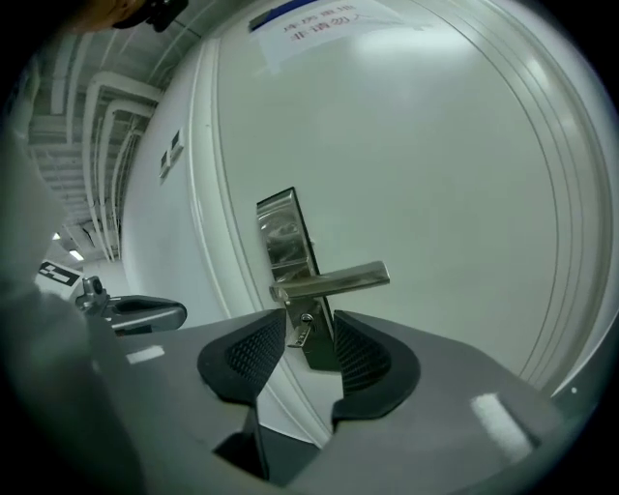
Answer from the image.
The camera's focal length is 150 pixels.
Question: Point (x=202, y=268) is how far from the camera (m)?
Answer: 0.317 m

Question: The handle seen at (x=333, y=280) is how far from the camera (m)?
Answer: 0.140 m

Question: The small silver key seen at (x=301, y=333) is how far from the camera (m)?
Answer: 0.202 m

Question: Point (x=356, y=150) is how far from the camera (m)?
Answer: 0.154 m

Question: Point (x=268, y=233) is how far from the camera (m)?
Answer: 0.208 m

